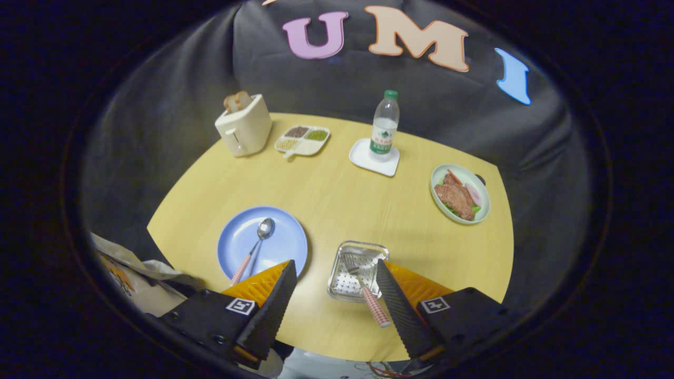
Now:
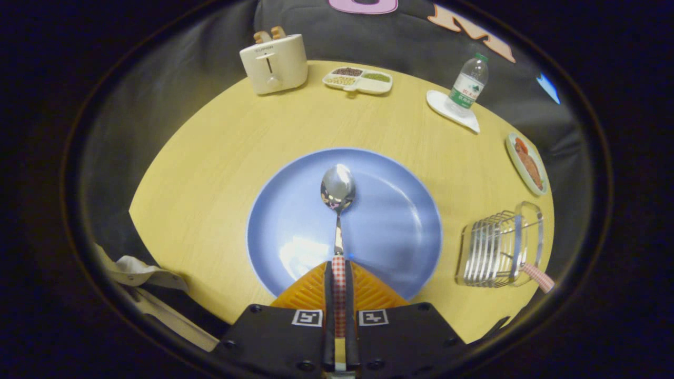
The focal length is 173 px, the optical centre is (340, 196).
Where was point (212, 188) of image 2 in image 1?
[207, 223]
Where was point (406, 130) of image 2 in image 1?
[319, 186]
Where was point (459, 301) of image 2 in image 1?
[345, 310]
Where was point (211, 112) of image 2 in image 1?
[205, 166]
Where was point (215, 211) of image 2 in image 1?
[208, 237]
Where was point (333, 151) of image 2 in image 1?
[261, 209]
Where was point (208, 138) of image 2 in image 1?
[203, 189]
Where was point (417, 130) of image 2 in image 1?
[328, 184]
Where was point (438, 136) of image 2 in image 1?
[345, 187]
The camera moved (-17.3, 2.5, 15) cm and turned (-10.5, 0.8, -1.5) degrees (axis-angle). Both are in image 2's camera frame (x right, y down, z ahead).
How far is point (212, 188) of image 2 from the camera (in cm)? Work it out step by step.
Same point in image 1: (207, 223)
Lens distortion: too large to triangulate
Estimated depth ≈ 22.4 cm
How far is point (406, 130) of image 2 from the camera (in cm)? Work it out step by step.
Same point in image 1: (319, 186)
Lens distortion: too large to triangulate
Estimated depth ≈ 26.7 cm
